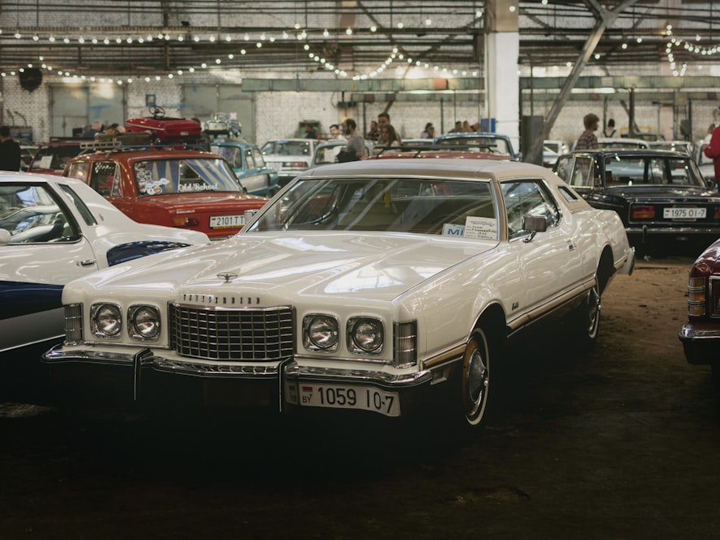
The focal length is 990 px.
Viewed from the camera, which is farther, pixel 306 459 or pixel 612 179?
pixel 612 179

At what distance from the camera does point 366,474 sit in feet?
14.0

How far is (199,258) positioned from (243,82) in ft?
90.1

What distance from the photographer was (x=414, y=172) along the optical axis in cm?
568

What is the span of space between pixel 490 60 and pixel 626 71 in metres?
18.3

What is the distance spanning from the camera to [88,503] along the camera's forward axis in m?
3.92

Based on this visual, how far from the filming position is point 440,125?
3757cm

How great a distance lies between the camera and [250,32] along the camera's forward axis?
26.9 metres

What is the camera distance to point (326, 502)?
3.92m

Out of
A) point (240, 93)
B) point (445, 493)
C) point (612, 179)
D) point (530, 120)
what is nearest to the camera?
point (445, 493)

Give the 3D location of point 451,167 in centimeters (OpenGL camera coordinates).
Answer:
(53, 59, -572)

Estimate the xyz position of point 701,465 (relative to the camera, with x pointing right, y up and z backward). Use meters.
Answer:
(1.50, -0.86, -4.35)

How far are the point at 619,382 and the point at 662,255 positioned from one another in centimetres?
724

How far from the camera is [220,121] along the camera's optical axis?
25.0 metres

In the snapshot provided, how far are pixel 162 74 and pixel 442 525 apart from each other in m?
31.2

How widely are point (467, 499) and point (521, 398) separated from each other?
1.69 m

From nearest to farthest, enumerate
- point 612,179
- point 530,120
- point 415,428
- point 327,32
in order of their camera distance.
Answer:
point 415,428
point 612,179
point 530,120
point 327,32

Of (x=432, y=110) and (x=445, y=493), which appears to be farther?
(x=432, y=110)

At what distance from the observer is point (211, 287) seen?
433 cm

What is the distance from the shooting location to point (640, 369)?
20.8 ft

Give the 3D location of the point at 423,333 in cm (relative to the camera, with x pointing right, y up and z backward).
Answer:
(27, -26, -415)

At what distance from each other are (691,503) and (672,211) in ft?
26.3

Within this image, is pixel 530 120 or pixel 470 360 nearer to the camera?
pixel 470 360
